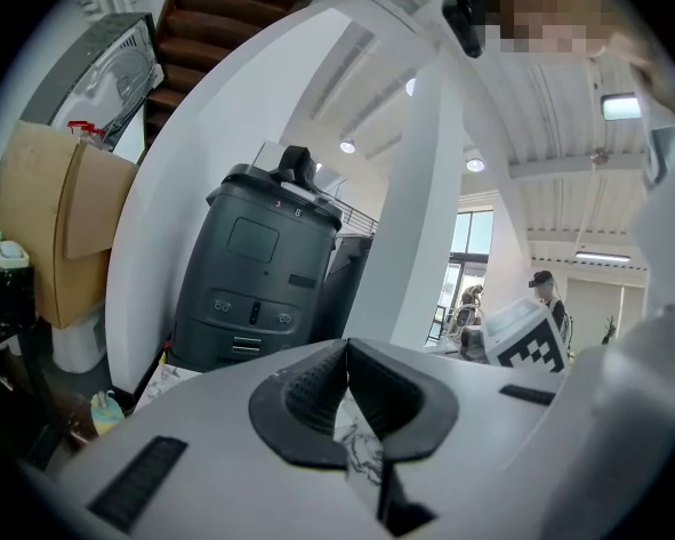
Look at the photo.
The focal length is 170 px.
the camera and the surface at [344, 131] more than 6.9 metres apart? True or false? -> False.
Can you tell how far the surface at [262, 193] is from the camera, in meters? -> 0.54 metres.
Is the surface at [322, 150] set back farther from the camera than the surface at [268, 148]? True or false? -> True.
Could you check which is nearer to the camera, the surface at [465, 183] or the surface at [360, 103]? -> The surface at [360, 103].
